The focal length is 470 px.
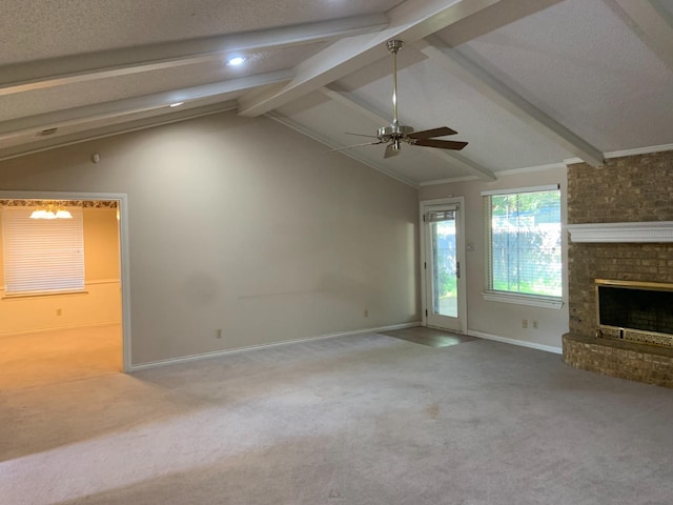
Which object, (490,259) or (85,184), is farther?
(490,259)

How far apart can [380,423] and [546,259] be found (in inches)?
135

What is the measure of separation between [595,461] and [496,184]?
4.11 m

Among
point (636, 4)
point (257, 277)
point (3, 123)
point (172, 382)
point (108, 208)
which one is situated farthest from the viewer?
point (108, 208)

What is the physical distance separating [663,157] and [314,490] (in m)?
4.60

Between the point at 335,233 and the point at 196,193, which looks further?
the point at 335,233

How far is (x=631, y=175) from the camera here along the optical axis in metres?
5.00

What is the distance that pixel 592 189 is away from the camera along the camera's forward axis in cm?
534

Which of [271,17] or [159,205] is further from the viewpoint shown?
[159,205]

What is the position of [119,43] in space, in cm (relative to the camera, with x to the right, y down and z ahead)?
(-123, -118, 269)

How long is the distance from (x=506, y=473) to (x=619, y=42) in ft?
10.1

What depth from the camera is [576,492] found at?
2719 millimetres

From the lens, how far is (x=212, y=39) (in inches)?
121

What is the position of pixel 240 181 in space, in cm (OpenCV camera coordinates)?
(-124, -92, 611)

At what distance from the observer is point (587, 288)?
542 cm

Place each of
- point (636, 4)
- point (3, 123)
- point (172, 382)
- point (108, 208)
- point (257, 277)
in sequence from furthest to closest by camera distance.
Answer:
point (108, 208), point (257, 277), point (172, 382), point (3, 123), point (636, 4)

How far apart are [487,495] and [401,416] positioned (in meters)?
1.24

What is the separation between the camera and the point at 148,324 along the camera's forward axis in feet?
18.1

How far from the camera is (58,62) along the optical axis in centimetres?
262

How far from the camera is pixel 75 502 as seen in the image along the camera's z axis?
107 inches

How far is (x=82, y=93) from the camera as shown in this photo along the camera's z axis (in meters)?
3.39

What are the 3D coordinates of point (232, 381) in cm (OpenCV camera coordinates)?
(-108, 134, 493)

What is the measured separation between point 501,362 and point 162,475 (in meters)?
3.86
